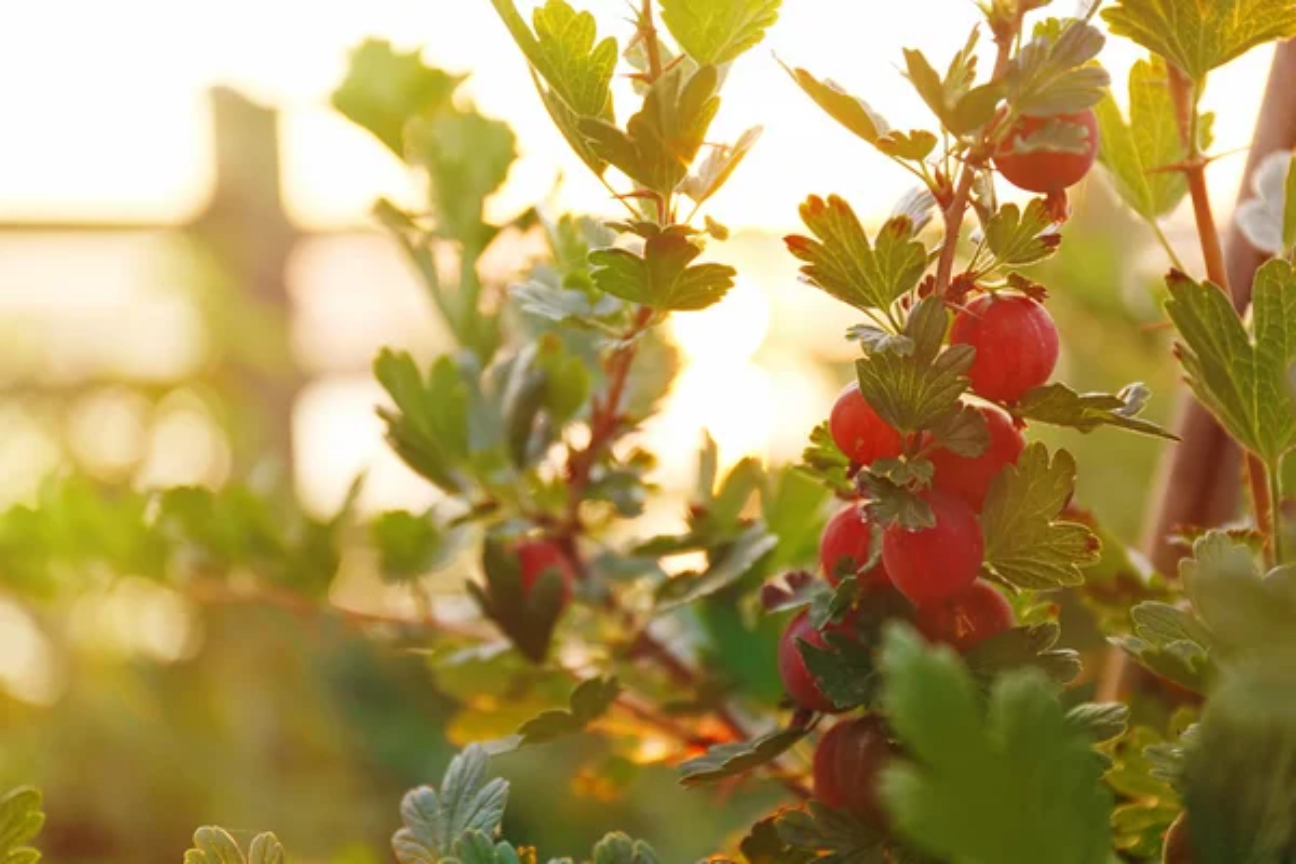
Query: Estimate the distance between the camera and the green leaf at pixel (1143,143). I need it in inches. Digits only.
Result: 14.5
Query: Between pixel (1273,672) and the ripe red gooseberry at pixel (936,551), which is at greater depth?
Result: ripe red gooseberry at pixel (936,551)
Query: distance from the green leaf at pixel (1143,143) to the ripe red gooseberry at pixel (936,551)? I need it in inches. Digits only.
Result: 4.3
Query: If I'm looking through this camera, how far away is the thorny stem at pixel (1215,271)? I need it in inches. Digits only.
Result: 13.6
